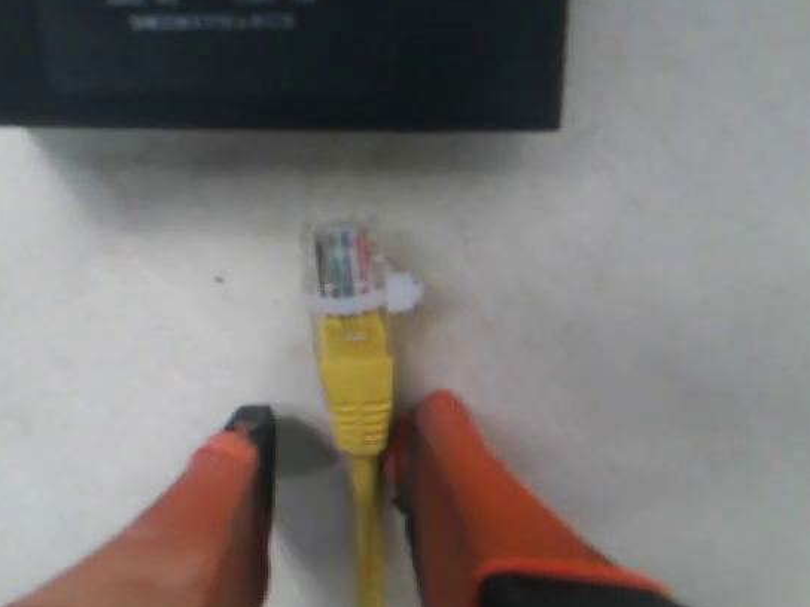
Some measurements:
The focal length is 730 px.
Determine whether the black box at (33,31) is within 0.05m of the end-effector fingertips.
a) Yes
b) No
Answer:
b
